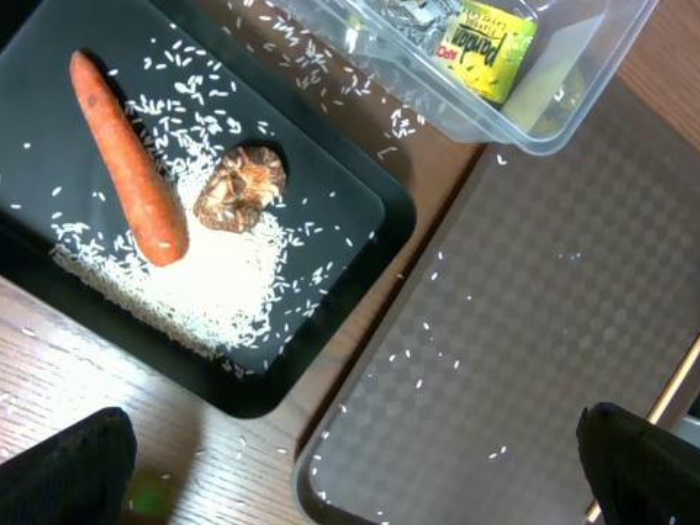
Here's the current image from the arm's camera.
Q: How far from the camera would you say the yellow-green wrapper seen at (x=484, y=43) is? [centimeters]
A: About 32.4 cm from the camera.
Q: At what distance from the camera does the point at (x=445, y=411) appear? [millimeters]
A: The depth is 382 mm.
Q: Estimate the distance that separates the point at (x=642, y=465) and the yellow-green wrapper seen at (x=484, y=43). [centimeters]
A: Somewhere around 31.3 cm.
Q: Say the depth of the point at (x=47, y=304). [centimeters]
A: 27.9 cm from the camera.
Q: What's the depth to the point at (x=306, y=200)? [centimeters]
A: Approximately 33.1 cm.
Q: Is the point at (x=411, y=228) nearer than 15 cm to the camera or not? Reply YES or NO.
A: NO
